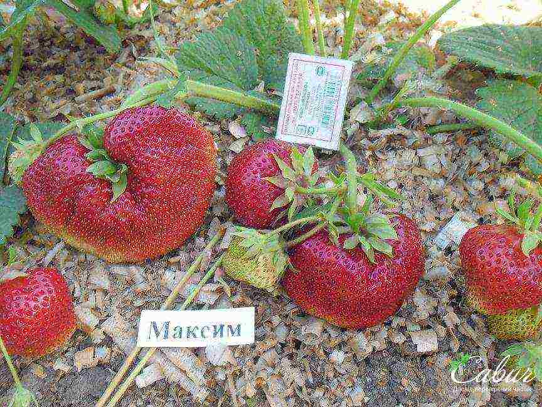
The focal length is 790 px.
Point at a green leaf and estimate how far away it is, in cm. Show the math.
Pixel: (219, 67)
Endpoints: (210, 32), (231, 117)
Span in pixels = sqrt((231 - 210)^2 + (117 - 32)^2) = 88 px
Actual span ≈ 5.5 cm
Distance = focal length * actual span / span in pixels = 790 * 5.5 / 88 = 49.4 cm
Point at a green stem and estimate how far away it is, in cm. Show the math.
Pixel: (231, 97)
Endpoints: (186, 85), (279, 110)
Span in pixels = sqrt((279 - 186)^2 + (110 - 85)^2) = 96 px
Actual span ≈ 5.7 cm
Distance = focal length * actual span / span in pixels = 790 * 5.7 / 96 = 46.9 cm
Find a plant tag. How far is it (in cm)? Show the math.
Pixel: (196, 328)
Endpoints: (138, 330), (253, 325)
Span in pixels = sqrt((253 - 138)^2 + (330 - 325)^2) = 115 px
Actual span ≈ 6.2 cm
Distance = focal length * actual span / span in pixels = 790 * 6.2 / 115 = 42.6 cm
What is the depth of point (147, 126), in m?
0.413
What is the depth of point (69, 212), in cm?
42.3
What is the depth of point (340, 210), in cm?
40.9
